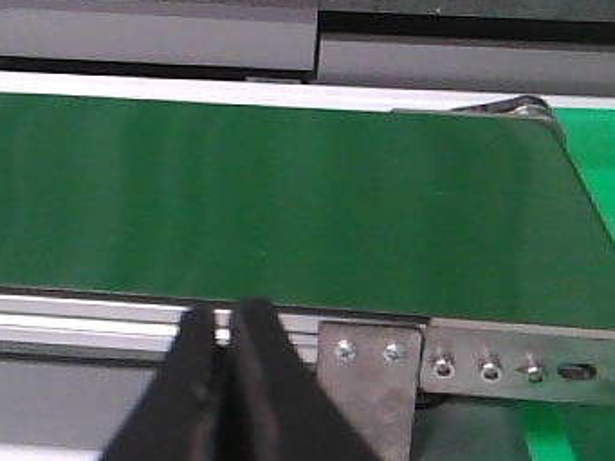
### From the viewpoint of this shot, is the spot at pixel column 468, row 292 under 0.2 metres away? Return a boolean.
false

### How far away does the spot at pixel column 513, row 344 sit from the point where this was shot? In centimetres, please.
29.7 centimetres

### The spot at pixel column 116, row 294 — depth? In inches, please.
11.7 inches

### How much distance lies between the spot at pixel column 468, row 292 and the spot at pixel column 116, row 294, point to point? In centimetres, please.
11.9 centimetres

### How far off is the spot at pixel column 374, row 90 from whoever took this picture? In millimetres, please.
607 millimetres

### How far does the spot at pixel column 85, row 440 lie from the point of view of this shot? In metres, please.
0.337 metres

